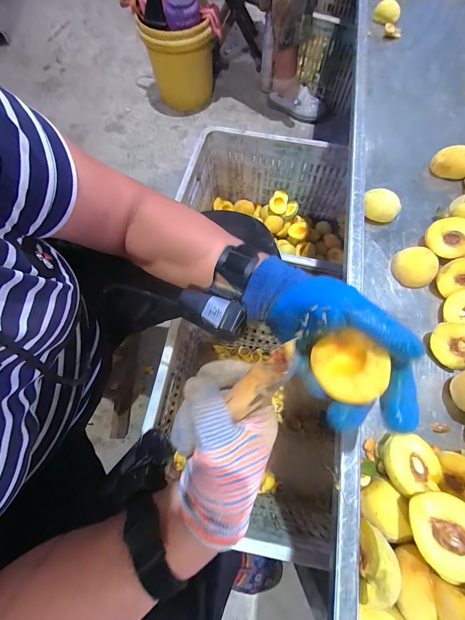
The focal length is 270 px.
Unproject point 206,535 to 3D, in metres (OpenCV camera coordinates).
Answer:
(-0.019, 0.163, 0.202)

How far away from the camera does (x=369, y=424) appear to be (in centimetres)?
33.3

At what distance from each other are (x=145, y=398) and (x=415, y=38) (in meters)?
1.089

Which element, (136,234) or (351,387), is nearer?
(351,387)

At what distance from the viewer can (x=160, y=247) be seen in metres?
0.279

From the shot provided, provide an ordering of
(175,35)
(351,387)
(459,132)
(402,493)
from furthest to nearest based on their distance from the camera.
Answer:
(175,35) → (459,132) → (402,493) → (351,387)

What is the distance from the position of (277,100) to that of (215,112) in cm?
26.1

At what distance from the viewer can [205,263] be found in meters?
0.273

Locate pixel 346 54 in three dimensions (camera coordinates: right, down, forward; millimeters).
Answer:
(360, -813, 830)

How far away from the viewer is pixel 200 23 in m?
0.845

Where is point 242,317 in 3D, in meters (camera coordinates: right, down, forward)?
(0.009, 0.006, 0.248)

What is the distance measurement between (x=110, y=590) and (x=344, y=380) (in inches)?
8.89

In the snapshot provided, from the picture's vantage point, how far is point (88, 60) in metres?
1.288

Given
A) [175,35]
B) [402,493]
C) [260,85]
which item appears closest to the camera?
[402,493]

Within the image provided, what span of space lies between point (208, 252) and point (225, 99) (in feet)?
3.897

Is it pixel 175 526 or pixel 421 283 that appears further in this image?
pixel 421 283

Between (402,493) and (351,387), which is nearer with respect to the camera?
(351,387)

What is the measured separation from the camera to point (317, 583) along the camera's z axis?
39.4 centimetres

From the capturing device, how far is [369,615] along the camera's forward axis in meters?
0.252

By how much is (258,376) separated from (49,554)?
0.721ft

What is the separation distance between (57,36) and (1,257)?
6.553 ft

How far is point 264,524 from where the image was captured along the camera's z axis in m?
0.452

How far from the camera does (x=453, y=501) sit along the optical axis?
26.1cm
